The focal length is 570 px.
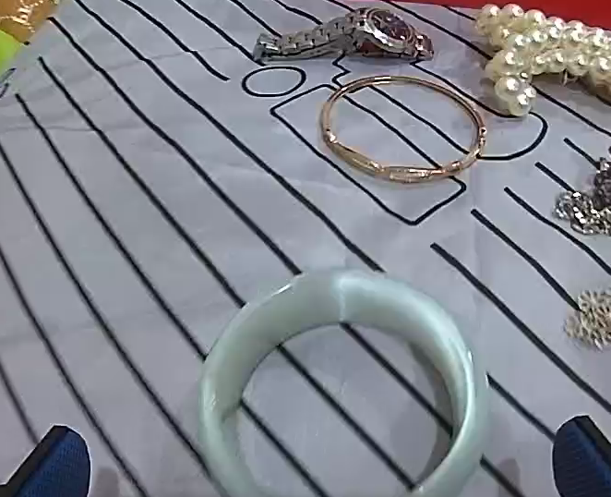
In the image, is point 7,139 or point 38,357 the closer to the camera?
point 38,357

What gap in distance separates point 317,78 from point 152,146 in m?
0.072

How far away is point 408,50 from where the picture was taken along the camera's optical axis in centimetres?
22.7

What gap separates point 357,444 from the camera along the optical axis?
5.59 inches

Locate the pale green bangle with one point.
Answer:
(344, 409)

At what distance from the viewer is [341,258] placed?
0.571 ft

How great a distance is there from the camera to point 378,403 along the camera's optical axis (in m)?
0.148

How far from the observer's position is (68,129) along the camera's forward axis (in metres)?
0.216

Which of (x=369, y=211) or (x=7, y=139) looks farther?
(x=7, y=139)

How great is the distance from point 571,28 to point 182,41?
0.173 metres

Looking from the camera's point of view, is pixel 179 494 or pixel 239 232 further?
pixel 239 232

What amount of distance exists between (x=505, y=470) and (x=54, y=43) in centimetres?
27.3

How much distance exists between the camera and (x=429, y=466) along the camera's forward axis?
13.6 cm

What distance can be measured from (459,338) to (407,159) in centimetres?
8.1

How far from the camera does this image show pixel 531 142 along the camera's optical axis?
19.6cm

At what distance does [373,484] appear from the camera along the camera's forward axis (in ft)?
0.443

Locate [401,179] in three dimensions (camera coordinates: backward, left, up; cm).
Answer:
(-19.0, -3.3, 2.3)

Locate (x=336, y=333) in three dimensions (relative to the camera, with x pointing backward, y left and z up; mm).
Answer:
(-162, -9, -24)
